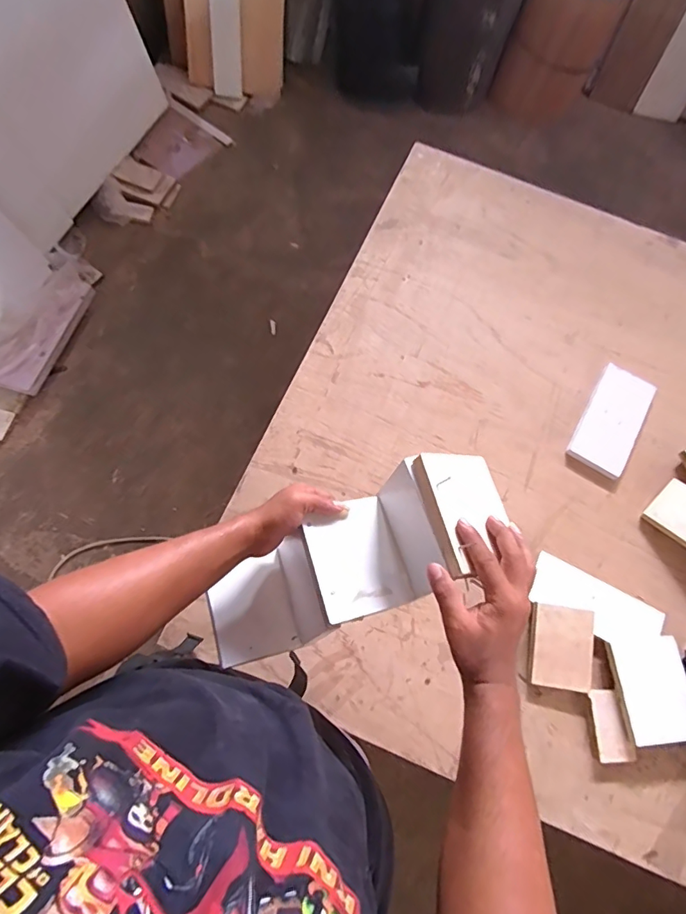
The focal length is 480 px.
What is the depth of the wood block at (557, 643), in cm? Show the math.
Edge pixels: (561, 606), (561, 690)
Physical span: about 13.6 cm
Span in the image = 690 - 606 = 84 px
Distance = focal length * physical span / span in the image = 480 * 13.6 / 84 = 77.7 cm
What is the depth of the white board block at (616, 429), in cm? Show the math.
Edge pixels: (634, 376), (590, 468)
Physical span: about 19.9 cm
Span in the image = sqrt((634 - 590)^2 + (468 - 376)^2) = 102 px
Distance = focal length * physical span / span in the image = 480 * 19.9 / 102 = 93.6 cm
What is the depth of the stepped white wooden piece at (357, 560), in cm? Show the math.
Edge pixels: (210, 620), (498, 493)
Physical span: about 37.7 cm
Span in the image = sqrt((498 - 210)^2 + (620 - 493)^2) = 315 px
Distance = focal length * physical span / span in the image = 480 * 37.7 / 315 = 57.4 cm
